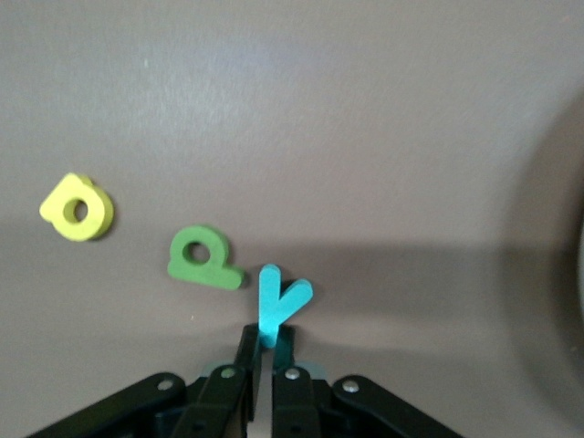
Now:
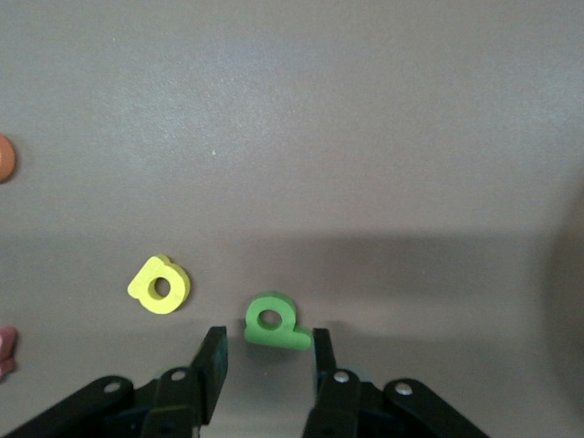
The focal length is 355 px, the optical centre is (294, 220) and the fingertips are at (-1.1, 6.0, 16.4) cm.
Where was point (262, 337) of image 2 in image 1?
[187, 272]
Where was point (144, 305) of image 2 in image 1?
[57, 229]
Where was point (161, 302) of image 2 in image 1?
[76, 227]
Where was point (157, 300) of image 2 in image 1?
[72, 225]
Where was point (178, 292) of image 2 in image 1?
[96, 217]
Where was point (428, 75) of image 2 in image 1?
out of view
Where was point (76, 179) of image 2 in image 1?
out of view
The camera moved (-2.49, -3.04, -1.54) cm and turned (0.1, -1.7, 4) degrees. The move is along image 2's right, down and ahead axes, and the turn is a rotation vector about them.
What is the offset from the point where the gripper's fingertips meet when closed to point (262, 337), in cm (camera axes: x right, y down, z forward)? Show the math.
In image 1: (187, 272)
Lens distortion: small
With the camera's turn undone = (187, 272) rotated by (-0.1, 1.7, -4) degrees = (202, 279)
Disparity in x = 202 − 262 = -60 px
Pixels from centre = 202 − 294 = -92 px
Depth = (focal length × move right − pixels from centre × move ahead) ÷ disparity = (355 × (-2.49) − (-92) × (-1.54)) ÷ (-60) = (-883.95 − 141.68) ÷ (-60) = -1025.63 ÷ (-60) = 17.1 cm
Right of the camera = (x − centre x) × depth ÷ focal length = (262 − 294) × 17.1 ÷ 355 = -1.5 cm
Down from the camera = (y − centre y) × depth ÷ focal length = (337 − 220) × 17.1 ÷ 355 = 5.6 cm
From the fingertips = (right, down, depth) − fingertips = (-1.5, 5.6, 17.1) − (-1.1, 6.0, 16.4) = (-0.4, -0.4, 0.7) cm
Between the fingers? maybe
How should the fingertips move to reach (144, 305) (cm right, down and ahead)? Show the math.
In image 1: (57, 229)
Lens distortion: small
With the camera's turn undone = (57, 229) rotated by (-0.1, 1.7, -4) degrees = (73, 245)
Disparity in x = 73 − 144 = -71 px
Pixels from centre = 73 − 294 = -221 px
Depth = (focal length × move right − pixels from centre × move ahead) ÷ disparity = (355 × (-2.49) − (-221) × (-1.54)) ÷ (-71) = (-883.95 − 340.34) ÷ (-71) = -1224.29 ÷ (-71) = 17.2 cm
Right of the camera = (x − centre x) × depth ÷ focal length = (144 − 294) × 17.2 ÷ 355 = -7.3 cm
Down from the camera = (y − centre y) × depth ÷ focal length = (305 − 220) × 17.2 ÷ 355 = 4.1 cm
From the fingertips = (right, down, depth) − fingertips = (-7.3, 4.1, 17.2) − (-1.1, 6.0, 16.4) = (-6.2, -1.9, 0.8) cm
Between the fingers? no
